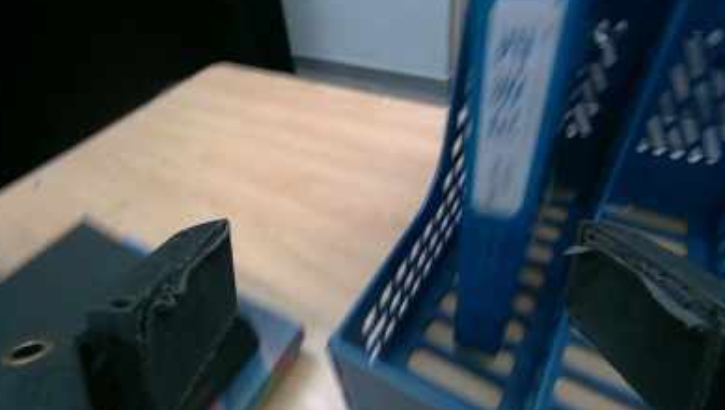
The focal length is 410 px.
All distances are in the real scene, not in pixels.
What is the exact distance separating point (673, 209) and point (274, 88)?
455mm

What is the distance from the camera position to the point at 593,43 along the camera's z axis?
26.9 centimetres

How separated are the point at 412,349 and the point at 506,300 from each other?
8.1 centimetres

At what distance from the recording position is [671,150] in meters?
0.285

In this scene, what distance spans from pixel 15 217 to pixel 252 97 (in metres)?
0.281

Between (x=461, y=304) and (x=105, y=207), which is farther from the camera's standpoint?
(x=105, y=207)

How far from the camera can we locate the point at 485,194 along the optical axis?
162 mm

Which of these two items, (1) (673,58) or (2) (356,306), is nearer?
(2) (356,306)

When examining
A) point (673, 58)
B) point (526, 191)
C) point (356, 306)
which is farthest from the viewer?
point (673, 58)

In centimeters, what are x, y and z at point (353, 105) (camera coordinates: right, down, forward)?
(-1.1, -12.0, 49.0)

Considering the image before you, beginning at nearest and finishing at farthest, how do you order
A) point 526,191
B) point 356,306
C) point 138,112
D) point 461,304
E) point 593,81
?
1. point 526,191
2. point 356,306
3. point 461,304
4. point 593,81
5. point 138,112

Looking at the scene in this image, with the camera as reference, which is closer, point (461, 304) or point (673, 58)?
point (461, 304)

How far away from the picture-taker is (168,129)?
0.492m

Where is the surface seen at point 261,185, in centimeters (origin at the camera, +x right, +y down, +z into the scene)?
(-9.8, -1.9, 39.6)

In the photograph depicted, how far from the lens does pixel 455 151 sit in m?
0.234

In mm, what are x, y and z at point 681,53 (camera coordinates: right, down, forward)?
(197, -94, 248)

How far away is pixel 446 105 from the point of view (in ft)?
5.153

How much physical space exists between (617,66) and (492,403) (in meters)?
0.232

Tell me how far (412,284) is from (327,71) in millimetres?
1656

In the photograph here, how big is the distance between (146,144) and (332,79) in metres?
1.347

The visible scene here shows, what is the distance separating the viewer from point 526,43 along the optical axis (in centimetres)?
11.9

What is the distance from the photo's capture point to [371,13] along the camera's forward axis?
1512 millimetres

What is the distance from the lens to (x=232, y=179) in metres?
0.407
